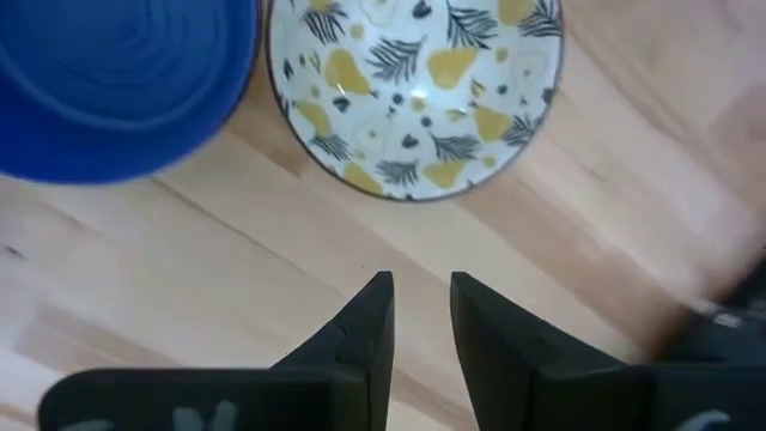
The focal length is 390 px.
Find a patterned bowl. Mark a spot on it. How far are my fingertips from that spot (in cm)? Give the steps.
Where the fingertips would meet: at (422, 284), depth: about 10.9 cm
Patterned bowl: at (415, 79), depth: about 19.9 cm
Ahead = object depth - fingertip depth = 19.9 - 10.9 = 9.0 cm
Right of the fingertips: about 0.5 cm
Down from the fingertips: about -8.9 cm
Straight-line distance = sqrt(ahead^2 + right^2 + down^2) = sqrt(9.0^2 + 0.5^2 + (-8.9)^2) = 12.7 cm
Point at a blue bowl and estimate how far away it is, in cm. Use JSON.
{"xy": [126, 70], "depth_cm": 16.0}
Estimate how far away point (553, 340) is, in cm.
6.7
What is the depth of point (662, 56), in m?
0.215
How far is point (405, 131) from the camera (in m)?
0.199
